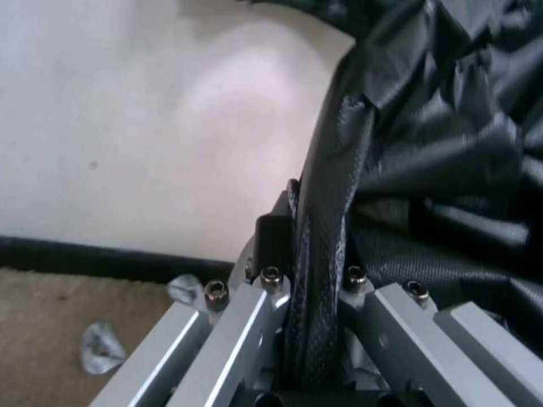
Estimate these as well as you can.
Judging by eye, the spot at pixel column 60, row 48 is 10.1 inches from the camera.
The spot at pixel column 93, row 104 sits 11.5 inches from the camera.
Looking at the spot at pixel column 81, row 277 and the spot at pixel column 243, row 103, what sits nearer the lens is the spot at pixel column 243, row 103.
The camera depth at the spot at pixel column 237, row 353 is 2.8 inches.
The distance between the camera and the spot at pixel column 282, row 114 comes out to 13.6 inches.
